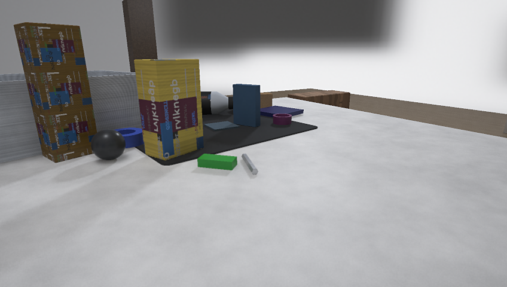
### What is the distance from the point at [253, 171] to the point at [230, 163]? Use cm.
3.3

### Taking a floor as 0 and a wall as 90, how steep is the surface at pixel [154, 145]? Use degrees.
90

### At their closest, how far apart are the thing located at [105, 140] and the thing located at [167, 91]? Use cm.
2.4

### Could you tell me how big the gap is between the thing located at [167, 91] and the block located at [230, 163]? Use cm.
3.8

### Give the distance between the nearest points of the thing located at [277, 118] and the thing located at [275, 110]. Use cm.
2.1

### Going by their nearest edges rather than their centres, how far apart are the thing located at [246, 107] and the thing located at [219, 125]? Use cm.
0.4

